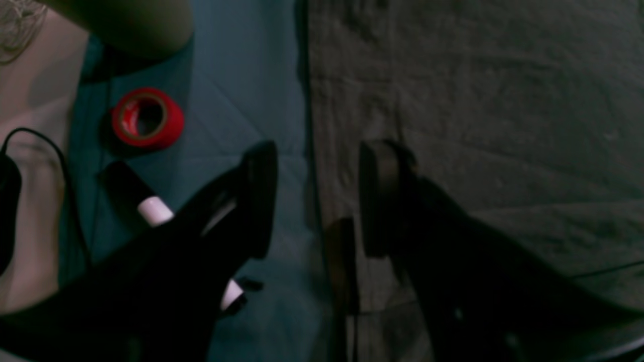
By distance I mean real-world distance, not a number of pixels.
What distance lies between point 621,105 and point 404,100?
166 mm

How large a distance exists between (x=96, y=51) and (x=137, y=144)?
11.7 centimetres

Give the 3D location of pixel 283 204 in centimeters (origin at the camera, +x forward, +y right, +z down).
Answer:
(20.8, -3.3, 1.6)

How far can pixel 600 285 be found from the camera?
0.606 ft

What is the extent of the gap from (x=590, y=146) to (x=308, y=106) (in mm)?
217

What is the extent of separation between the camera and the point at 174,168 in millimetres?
218

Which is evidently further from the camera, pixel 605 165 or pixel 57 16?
pixel 57 16

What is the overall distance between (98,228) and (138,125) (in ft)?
0.284

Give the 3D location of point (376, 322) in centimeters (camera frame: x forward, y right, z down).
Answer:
(18.9, 3.4, 9.6)

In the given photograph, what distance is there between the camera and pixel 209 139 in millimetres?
221

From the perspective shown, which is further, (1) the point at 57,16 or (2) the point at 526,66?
(1) the point at 57,16

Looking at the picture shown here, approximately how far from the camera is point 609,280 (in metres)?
0.185

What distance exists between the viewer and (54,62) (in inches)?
9.68

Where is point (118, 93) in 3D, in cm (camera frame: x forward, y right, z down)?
(23.4, -18.1, -7.8)

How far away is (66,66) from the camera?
244 millimetres

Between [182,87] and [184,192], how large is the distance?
9.1 cm

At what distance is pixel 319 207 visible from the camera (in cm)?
20.6

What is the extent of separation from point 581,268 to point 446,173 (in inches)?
4.39

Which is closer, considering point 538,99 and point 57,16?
point 538,99

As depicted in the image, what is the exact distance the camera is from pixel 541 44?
0.719 feet

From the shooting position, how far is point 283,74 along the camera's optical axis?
8.96 inches
